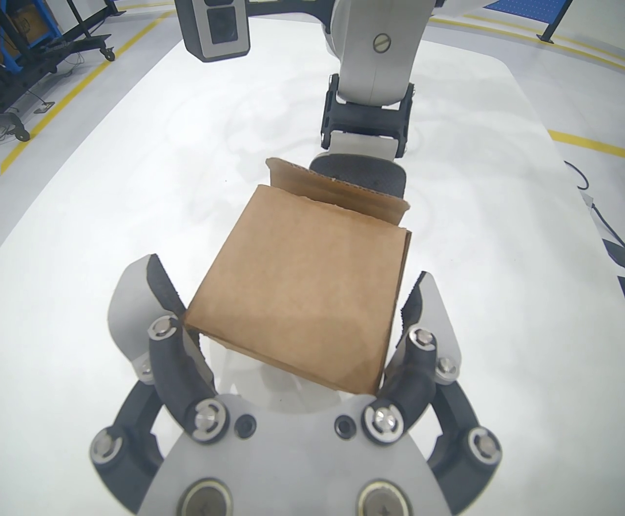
checking depth order, the brown corrugated-cardboard carton seen at [302, 287] or pixel [417, 435] nearer the camera?
A: the brown corrugated-cardboard carton seen at [302, 287]
B: pixel [417, 435]
-> A
Is pixel [475, 97] nearer the camera than pixel [319, 400], or is it the reverse?
A: pixel [319, 400]
B: pixel [475, 97]
-> A
Q: distance between pixel [475, 97] and pixel [87, 242]?
A: 52.4 cm
B: 12.8 cm
C: 32.8 cm
D: 20.5 cm
-> A
From this vantage point, how far off is pixel [542, 335]?
A: 11.2 cm
B: 7.3 cm
C: 17.3 cm
D: 26.5 cm
-> C
how far is it pixel [542, 335] to the brown corrugated-cardboard carton seen at [302, 287]
A: 35.9 cm
B: 60.7 cm
C: 21.3 cm
-> C
What's the camera's distance to pixel [323, 92]?
A: 31.1 cm
B: 19.2 cm
-> A
whether pixel [426, 348] is farther from the viewer than pixel [87, 242]
A: Yes
B: No
-> B
Work out how far pixel [417, 435] is from pixel [323, 92].
A: 38.2 cm
B: 21.4 cm
-> A
